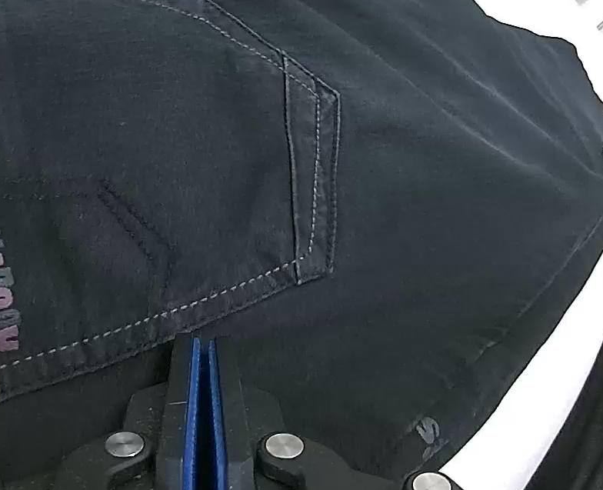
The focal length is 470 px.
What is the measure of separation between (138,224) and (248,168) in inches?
1.73

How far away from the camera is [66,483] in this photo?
2.45 inches

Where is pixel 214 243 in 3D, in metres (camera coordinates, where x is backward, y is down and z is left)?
(-0.151, -0.001, 0.028)

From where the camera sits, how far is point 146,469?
0.075 metres

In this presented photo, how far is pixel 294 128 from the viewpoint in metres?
0.176

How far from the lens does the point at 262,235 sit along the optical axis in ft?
0.522

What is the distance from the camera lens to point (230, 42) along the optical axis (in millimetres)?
174

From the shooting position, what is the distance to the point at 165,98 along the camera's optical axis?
152 millimetres

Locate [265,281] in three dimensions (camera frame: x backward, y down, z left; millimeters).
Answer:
(-156, 12, 12)

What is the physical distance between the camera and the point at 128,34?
15.0 centimetres

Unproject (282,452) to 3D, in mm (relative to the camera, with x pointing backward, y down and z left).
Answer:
(-80, 37, 2)

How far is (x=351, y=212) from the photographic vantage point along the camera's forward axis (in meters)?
0.180

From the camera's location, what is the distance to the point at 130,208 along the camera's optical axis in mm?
138
